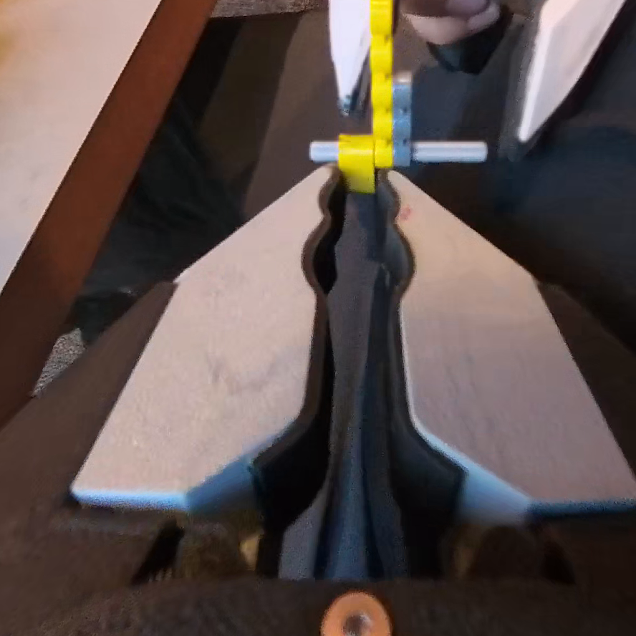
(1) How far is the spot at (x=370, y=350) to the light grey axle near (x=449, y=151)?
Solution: ~110 mm.
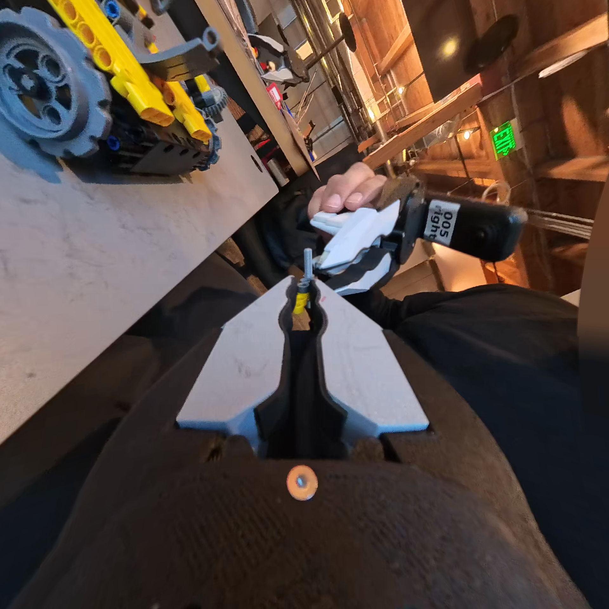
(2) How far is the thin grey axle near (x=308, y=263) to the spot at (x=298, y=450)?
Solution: ~128 mm.
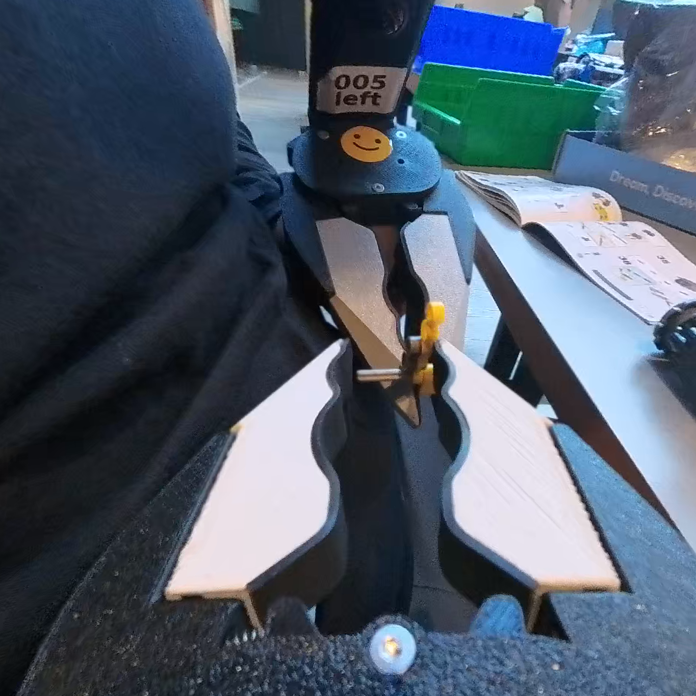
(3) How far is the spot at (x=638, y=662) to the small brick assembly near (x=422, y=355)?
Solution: ~110 mm.
